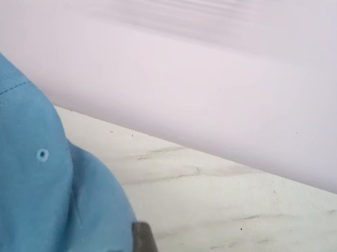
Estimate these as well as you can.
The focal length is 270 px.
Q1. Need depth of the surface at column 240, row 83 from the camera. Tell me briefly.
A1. Somewhere near 50.1 cm.

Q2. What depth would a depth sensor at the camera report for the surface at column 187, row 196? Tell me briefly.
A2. 46.4 cm or so.

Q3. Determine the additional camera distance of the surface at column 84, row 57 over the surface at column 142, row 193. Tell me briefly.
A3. That's about 7.2 cm.

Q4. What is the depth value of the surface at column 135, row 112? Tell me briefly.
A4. 56.1 cm.

